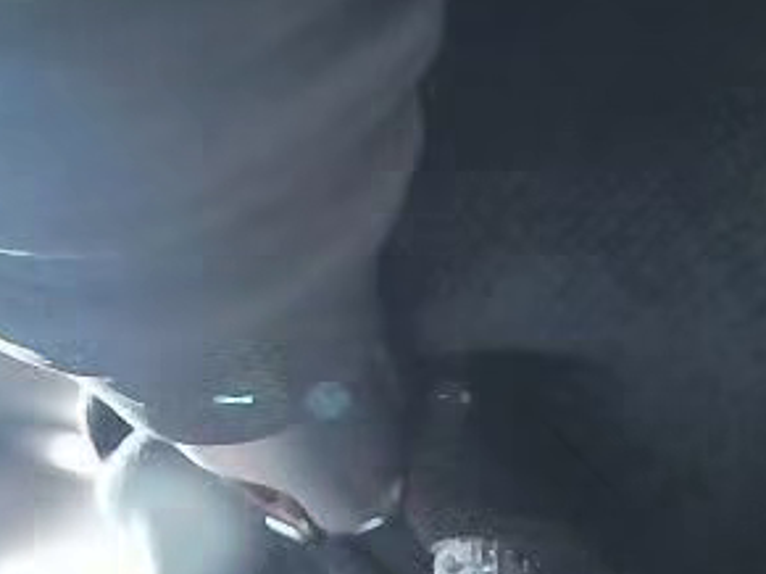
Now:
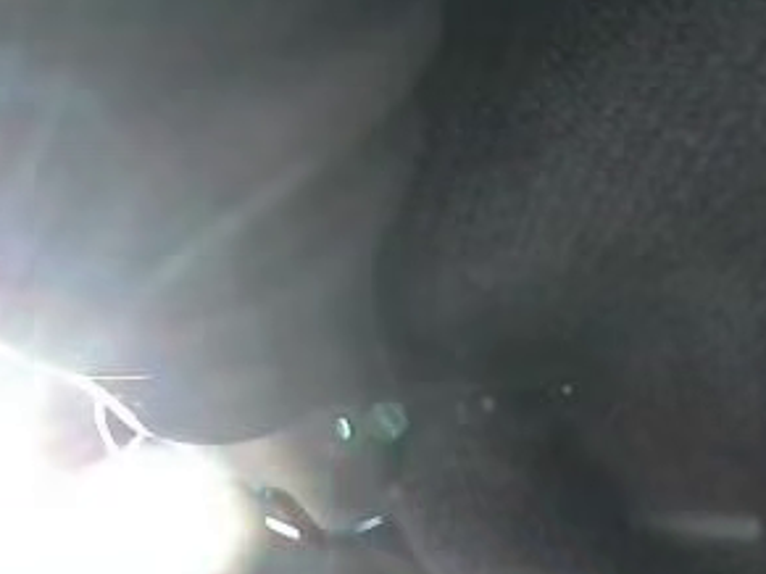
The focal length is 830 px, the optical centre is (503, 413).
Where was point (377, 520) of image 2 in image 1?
moved
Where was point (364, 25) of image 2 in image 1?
on the gripper
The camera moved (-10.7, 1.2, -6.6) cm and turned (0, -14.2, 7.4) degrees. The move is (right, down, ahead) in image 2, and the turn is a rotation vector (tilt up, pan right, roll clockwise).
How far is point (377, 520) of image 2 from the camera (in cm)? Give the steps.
In image 1: it moved, so can't triangulate
Depth: about 9.3 cm
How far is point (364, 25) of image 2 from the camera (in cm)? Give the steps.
In image 1: it moves with the camera, so can't triangulate
Depth: about 7.1 cm
